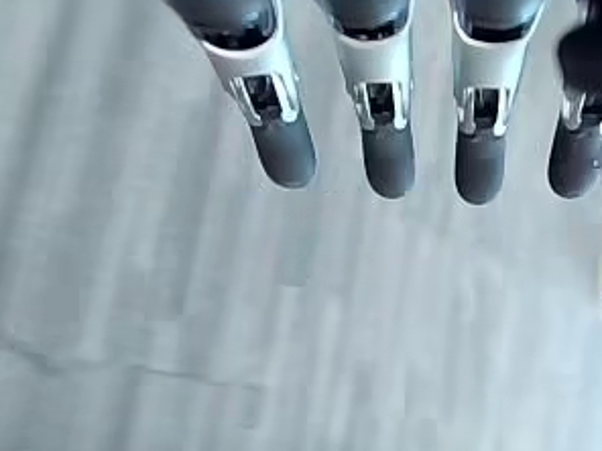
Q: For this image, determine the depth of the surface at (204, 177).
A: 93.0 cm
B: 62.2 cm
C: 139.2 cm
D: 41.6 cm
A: A
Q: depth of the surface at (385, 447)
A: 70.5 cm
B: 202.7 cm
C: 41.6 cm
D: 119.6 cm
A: D
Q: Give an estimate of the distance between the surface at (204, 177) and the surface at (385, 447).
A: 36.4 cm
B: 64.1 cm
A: B
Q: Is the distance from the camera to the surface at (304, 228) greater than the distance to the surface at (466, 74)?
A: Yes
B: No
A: A
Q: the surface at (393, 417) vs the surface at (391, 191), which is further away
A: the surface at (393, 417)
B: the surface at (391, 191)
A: A
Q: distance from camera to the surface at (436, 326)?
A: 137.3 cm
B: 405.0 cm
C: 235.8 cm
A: A
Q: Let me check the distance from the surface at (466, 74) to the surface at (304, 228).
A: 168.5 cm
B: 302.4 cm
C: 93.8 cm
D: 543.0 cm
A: C
